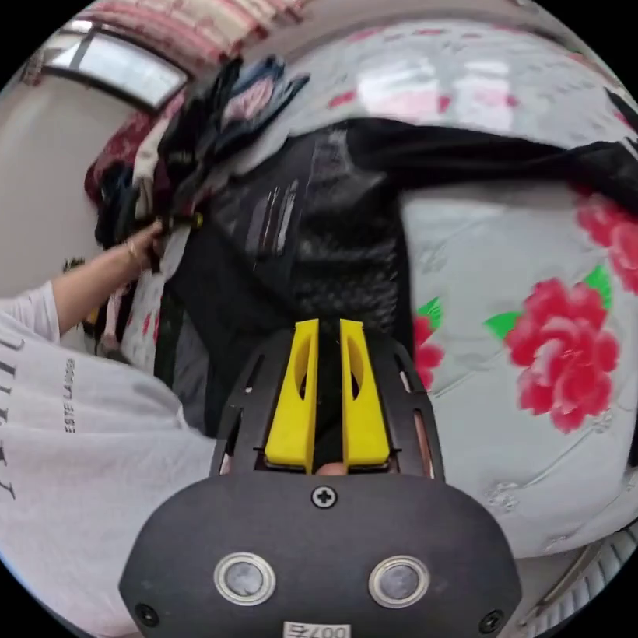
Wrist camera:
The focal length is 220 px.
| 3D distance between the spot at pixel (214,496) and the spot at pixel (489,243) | 24.4 centimeters. |
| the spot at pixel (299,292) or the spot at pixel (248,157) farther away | The spot at pixel (248,157). |
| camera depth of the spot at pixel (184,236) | 53.5 centimeters. |
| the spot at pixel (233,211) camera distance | 36.7 centimeters. |
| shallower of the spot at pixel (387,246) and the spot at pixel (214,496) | The spot at pixel (214,496). |
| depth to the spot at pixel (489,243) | 15.6 centimeters. |
